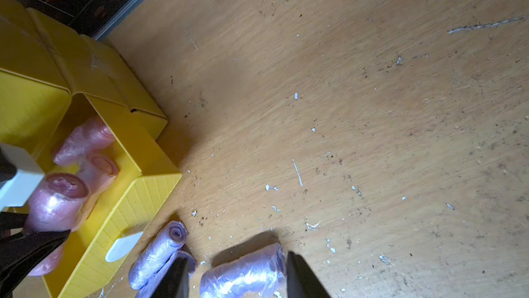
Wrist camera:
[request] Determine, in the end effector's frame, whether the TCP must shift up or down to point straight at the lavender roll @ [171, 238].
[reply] Down.
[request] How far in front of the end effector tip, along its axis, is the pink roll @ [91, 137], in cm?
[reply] 20.0 centimetres.
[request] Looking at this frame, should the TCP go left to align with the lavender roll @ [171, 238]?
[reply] Yep.
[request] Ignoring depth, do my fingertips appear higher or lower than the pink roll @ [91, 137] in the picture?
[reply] Lower.
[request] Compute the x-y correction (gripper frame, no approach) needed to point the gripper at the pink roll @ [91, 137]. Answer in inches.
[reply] 7.0 inches to the left; 1.9 inches down.
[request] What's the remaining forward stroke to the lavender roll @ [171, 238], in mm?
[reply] 165 millimetres.
